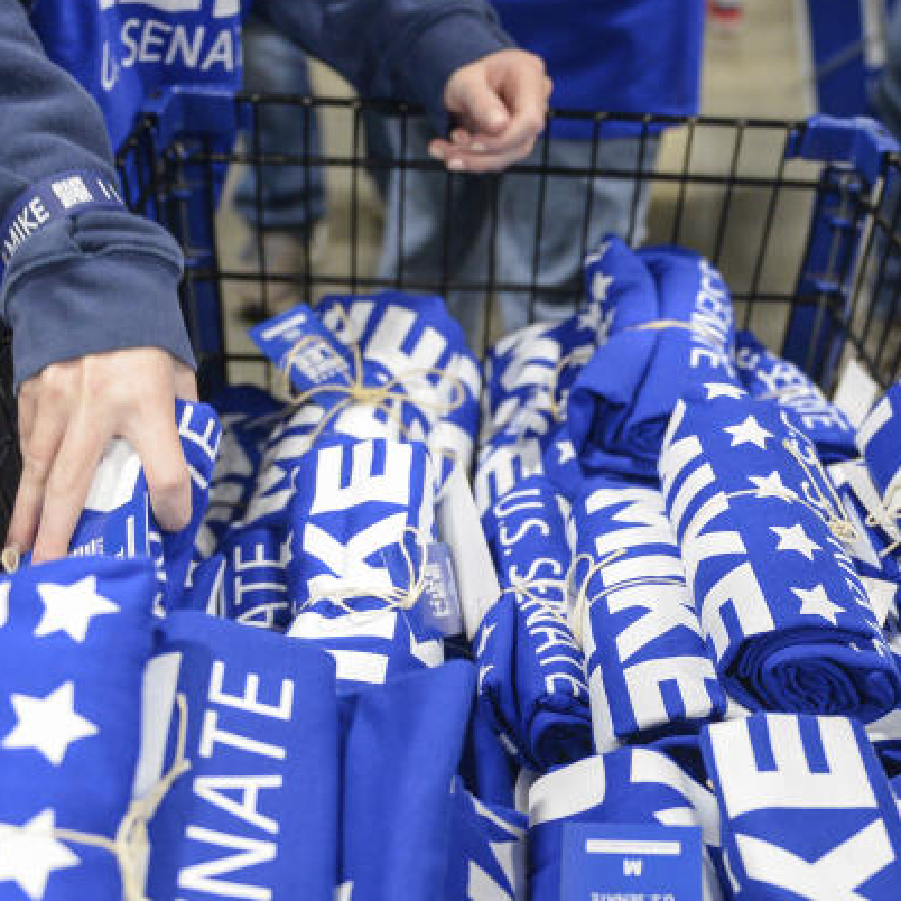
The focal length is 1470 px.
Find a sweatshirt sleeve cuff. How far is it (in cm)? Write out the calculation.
Position in the image: (93, 292)
Edge pixels: (1, 312), (182, 272)
Apparent size = √((182 - 1)² + (312 - 272)²) = 185 px
Actual size ≈ 8.1 cm
Depth = focal length × actual size / apparent size = 1470 × 8.1 / 185 = 64.4 cm
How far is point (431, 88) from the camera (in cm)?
91.4
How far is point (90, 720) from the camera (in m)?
0.53
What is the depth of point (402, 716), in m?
0.63
